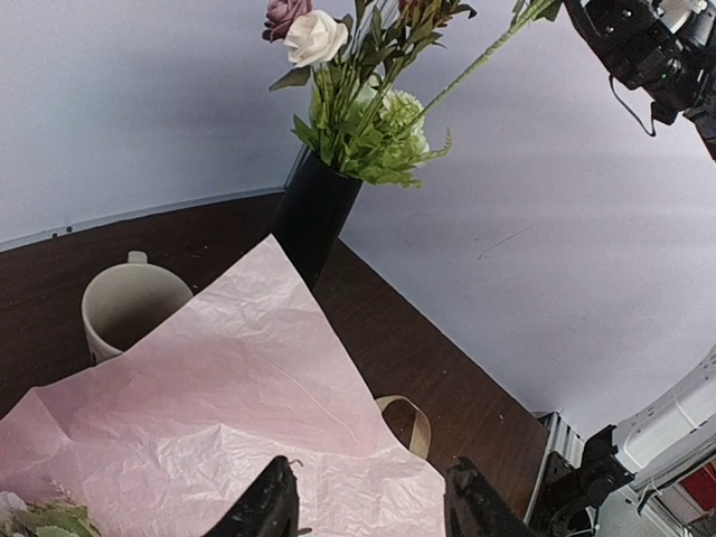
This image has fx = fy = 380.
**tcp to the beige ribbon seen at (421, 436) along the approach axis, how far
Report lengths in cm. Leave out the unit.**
26.8

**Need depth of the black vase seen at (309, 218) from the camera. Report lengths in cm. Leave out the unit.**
43.2

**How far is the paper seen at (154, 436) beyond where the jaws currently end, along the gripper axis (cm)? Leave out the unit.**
13.3

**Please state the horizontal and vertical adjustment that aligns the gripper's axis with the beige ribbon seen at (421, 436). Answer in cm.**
6.6 right, 28.5 down

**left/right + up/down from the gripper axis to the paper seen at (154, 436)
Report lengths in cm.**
19.3 left, 15.8 down

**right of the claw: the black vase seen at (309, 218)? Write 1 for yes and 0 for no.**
0

